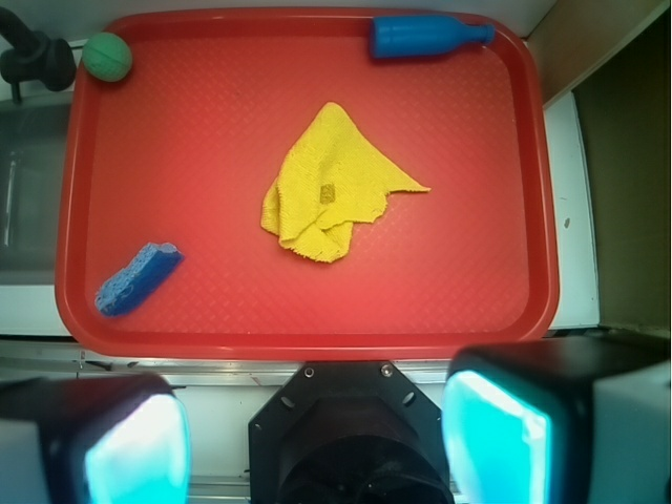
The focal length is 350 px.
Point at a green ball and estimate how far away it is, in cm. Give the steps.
Location: (107, 56)
Opposite edges: (88, 39), (125, 76)
Size in the image = √((125 - 88)² + (76 - 39)²) = 52 px
Actual size ≈ 4.4 cm
Depth = focal length × actual size / size in the image = 350 × 4.4 / 52 = 29.6 cm
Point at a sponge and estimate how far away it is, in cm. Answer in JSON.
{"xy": [138, 279], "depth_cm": 26.9}
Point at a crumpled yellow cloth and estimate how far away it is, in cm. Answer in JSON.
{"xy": [330, 184], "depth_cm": 30.3}
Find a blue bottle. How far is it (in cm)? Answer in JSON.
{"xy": [425, 36], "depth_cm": 29.2}
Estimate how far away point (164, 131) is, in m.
0.310
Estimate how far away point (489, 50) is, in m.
0.317
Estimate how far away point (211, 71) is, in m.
0.315
